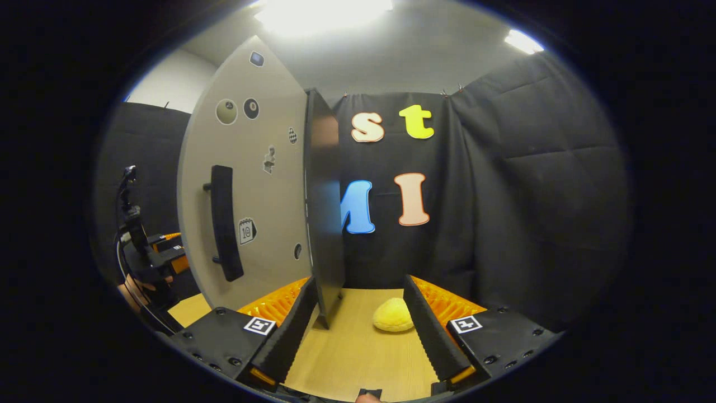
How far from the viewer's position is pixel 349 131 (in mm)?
923

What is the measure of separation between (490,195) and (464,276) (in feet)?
1.684

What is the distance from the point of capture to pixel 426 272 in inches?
33.90

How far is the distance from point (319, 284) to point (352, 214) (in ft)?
1.512

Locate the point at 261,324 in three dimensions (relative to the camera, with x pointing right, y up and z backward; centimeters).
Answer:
(-4.9, -6.7, -6.1)

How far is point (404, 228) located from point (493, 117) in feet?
2.627

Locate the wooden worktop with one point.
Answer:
(358, 358)

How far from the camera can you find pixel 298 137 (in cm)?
40.6

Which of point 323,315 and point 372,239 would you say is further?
point 372,239

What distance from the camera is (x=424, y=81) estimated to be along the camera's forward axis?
939 mm

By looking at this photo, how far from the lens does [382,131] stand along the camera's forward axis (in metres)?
0.908

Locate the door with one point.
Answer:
(251, 184)

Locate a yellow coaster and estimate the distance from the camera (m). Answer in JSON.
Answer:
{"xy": [393, 314], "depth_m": 0.468}

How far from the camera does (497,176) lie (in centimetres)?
62.7

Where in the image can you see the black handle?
(224, 224)

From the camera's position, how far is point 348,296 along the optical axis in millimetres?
760

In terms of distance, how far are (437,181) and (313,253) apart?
0.725 m

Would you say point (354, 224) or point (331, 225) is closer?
point (331, 225)

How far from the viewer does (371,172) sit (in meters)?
0.893

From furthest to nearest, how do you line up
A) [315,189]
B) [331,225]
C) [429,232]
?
[429,232] → [331,225] → [315,189]

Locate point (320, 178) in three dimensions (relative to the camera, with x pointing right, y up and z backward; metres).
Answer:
(-0.113, 0.091, -0.509)
